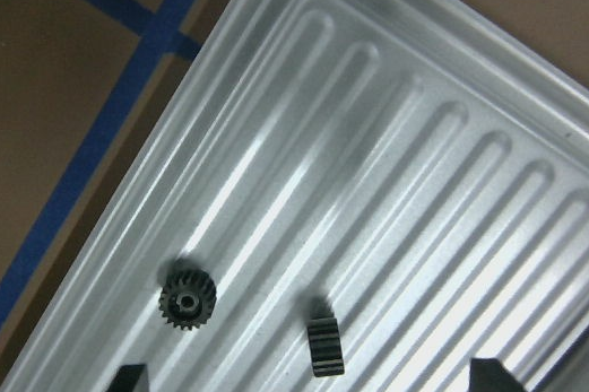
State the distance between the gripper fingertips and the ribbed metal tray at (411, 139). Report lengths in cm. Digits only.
9.3
